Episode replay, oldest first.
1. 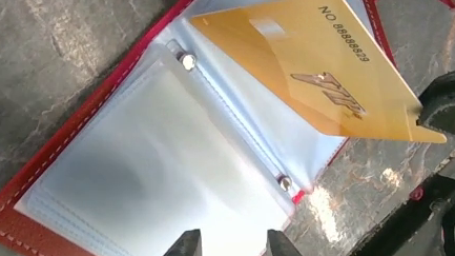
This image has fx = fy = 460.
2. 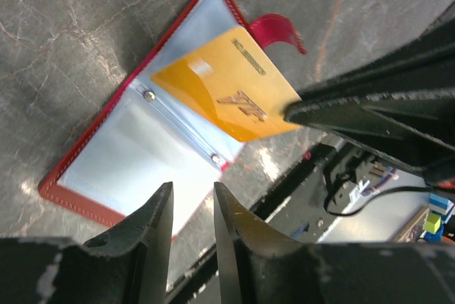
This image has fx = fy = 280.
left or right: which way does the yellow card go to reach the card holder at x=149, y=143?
left
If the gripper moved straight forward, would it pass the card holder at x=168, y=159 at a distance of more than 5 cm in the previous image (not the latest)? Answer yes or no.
no
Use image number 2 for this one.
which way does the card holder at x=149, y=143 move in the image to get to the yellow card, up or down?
up
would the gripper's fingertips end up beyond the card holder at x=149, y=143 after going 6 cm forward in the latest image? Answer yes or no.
yes
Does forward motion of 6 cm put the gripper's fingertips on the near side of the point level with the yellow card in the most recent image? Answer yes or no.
no
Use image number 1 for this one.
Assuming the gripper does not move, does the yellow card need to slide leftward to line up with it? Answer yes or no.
yes
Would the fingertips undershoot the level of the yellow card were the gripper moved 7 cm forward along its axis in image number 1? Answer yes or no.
no
